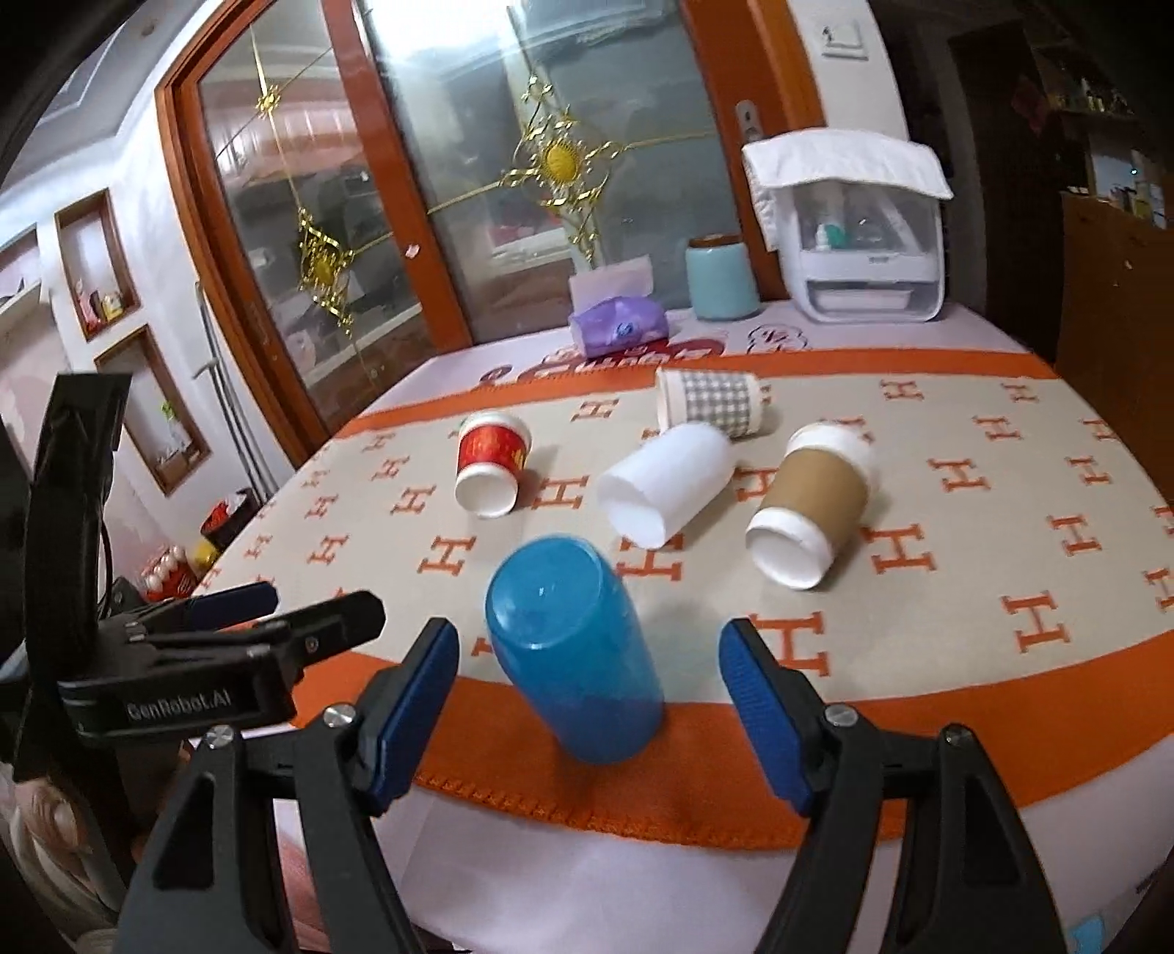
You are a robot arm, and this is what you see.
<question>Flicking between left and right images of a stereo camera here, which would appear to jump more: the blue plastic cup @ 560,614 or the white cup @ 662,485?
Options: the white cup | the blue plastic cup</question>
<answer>the blue plastic cup</answer>
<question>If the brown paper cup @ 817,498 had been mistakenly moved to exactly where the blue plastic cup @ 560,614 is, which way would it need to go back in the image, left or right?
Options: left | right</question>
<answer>right</answer>
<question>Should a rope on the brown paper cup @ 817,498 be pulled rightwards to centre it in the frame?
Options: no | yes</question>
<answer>no</answer>
